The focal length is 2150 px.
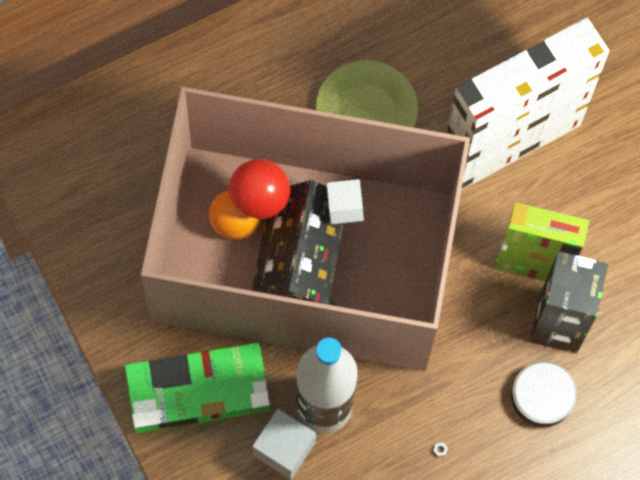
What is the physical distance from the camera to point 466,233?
2.97 metres

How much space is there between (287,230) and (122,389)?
310mm

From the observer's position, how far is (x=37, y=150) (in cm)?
299.3

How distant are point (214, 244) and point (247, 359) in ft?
0.59

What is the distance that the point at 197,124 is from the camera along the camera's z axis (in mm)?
2899

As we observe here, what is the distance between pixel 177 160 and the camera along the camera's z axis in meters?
2.85

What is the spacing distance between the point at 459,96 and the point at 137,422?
606mm

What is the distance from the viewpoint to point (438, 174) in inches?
114.70

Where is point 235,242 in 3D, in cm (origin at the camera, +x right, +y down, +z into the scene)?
(-11.6, 0.3, 295.5)

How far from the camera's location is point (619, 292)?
294.7 cm

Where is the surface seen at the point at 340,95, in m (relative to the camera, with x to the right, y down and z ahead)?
(0.029, -0.203, 3.020)

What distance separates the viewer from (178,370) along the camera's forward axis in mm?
2865

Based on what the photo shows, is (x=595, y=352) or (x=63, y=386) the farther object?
(x=63, y=386)

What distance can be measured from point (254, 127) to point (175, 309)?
26.5 centimetres

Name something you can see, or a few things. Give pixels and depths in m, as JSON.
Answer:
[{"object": "box", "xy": [538, 240], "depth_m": 2.792}, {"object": "block", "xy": [345, 201], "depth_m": 2.836}]

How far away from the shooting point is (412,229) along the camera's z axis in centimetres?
296.5

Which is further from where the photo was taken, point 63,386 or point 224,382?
point 63,386
